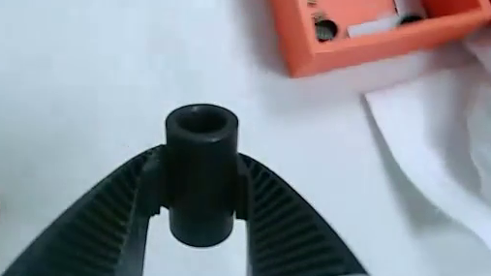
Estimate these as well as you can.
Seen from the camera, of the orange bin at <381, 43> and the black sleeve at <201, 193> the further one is the orange bin.
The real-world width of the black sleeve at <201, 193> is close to 2 centimeters.
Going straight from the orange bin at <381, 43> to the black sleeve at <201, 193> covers 15 centimeters.
